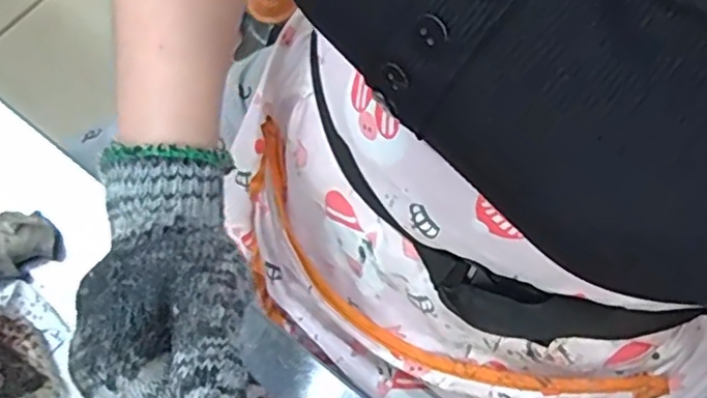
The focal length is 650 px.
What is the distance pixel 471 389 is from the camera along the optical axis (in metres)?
0.350

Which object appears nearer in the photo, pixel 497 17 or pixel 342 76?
pixel 497 17

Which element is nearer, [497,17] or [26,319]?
[497,17]

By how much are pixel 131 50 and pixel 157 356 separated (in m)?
0.142

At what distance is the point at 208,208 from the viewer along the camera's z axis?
30.5cm

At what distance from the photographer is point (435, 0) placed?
17.7 centimetres

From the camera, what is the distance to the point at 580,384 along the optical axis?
0.340 meters

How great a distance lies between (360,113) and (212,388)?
0.442 ft

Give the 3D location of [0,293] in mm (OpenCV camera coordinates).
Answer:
(-227, 62, 426)

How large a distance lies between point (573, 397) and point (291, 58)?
251 mm

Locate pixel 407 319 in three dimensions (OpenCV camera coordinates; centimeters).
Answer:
(3.0, 6.7, 35.5)

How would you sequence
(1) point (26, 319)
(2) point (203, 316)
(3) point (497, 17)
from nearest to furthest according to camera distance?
(3) point (497, 17) < (2) point (203, 316) < (1) point (26, 319)

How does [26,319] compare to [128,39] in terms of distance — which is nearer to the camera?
[128,39]

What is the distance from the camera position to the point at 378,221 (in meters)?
0.328

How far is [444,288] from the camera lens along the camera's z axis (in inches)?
12.22

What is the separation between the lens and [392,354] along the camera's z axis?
14.29 inches

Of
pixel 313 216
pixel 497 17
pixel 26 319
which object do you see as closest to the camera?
pixel 497 17

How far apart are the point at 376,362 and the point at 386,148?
18.5cm

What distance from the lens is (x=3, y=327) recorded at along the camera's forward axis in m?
0.412

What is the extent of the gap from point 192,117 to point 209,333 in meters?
0.106

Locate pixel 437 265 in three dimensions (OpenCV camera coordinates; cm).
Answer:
(4.1, 3.3, 31.1)

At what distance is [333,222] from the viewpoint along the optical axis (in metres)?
0.352

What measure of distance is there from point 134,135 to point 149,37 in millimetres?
46
